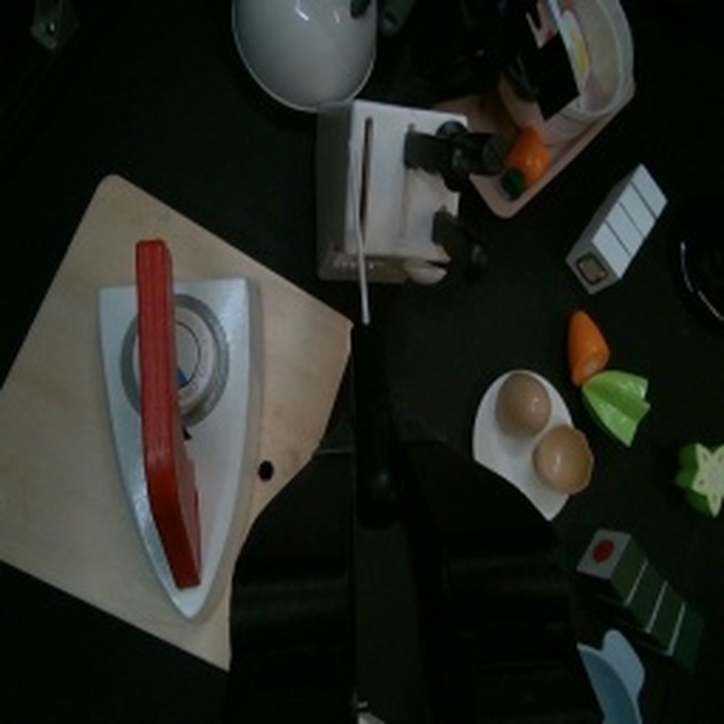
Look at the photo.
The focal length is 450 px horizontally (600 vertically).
[request] Depth estimate for the spot at pixel (615, 301), please.
a) 662 millimetres b) 1023 millimetres c) 428 millimetres
[reply] c)
[request] Depth estimate for the slotted holder at (411, 199), please.
a) 466 millimetres b) 259 millimetres c) 144 millimetres
[reply] b)
[request] Depth estimate for the spot at pixel (18, 629), please.
a) 538 millimetres b) 294 millimetres c) 161 millimetres d) 985 millimetres
[reply] b)
